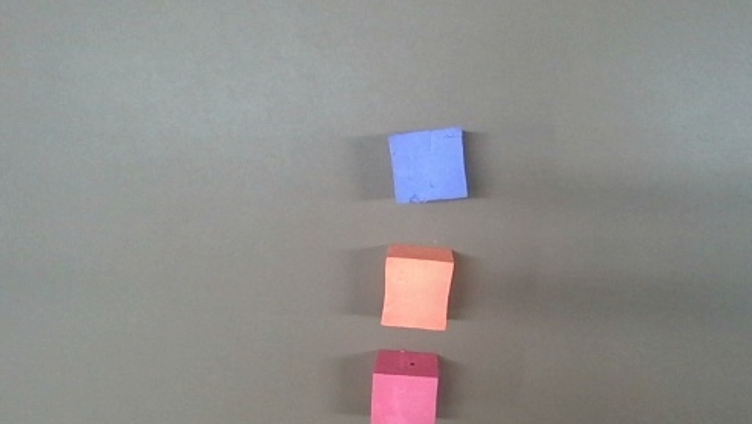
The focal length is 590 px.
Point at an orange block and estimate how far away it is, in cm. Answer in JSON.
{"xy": [416, 271], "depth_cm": 52.2}
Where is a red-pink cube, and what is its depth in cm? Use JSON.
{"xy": [405, 375], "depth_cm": 54.3}
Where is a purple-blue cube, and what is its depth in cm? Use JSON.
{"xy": [427, 156], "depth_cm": 50.2}
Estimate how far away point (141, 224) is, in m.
0.579
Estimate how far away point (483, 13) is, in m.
0.532
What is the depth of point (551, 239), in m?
0.573
